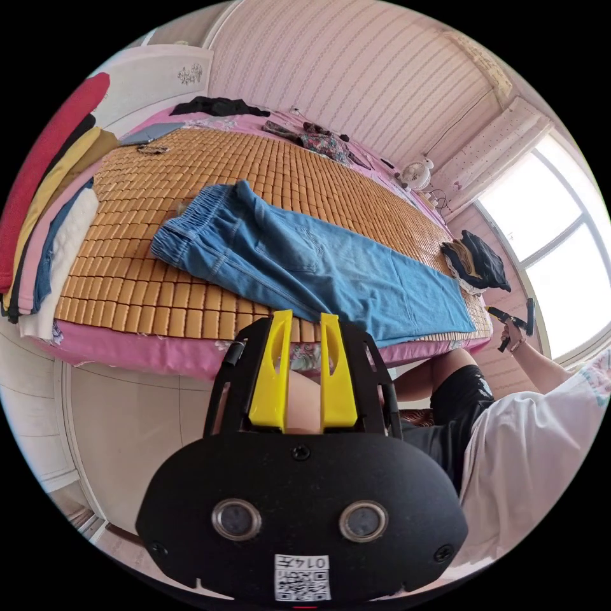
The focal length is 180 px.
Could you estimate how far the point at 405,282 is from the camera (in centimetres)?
42.4

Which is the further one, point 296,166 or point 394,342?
point 296,166

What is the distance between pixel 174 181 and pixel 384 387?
507 mm

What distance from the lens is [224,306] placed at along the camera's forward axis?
23.2cm

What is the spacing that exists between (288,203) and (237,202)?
138 mm

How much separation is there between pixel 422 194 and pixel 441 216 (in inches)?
10.73

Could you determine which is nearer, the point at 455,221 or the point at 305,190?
the point at 305,190

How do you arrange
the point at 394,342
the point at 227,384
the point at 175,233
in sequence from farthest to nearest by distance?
the point at 394,342 > the point at 175,233 > the point at 227,384

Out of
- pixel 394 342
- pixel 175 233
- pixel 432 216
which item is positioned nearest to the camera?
pixel 175 233

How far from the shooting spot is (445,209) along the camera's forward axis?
53.26 inches

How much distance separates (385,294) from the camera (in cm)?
36.6

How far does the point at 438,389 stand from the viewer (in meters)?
0.405

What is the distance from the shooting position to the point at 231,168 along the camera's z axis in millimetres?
350

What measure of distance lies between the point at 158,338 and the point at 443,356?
29.40 inches

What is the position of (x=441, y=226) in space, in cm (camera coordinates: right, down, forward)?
(98.9, -62.8, 101.0)

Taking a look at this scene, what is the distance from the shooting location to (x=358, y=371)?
80mm

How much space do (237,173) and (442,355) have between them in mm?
832

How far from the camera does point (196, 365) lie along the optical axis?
21.4cm

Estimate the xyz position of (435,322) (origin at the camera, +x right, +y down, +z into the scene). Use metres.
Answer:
(0.355, 0.030, 0.420)

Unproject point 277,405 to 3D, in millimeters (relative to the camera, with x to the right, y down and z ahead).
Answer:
(-12, 37, 65)

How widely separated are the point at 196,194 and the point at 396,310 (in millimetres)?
490

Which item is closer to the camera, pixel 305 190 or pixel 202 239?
pixel 202 239

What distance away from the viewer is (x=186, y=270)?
209 millimetres
